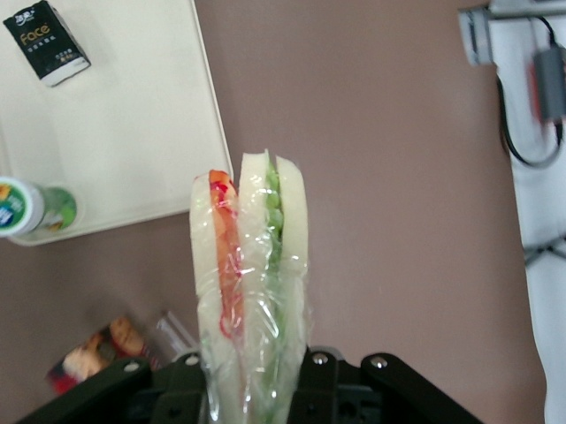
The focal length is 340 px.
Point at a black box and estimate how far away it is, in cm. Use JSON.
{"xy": [46, 41], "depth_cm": 36.5}
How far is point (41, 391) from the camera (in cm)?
38.5
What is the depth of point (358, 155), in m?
0.43
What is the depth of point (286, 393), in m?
0.11
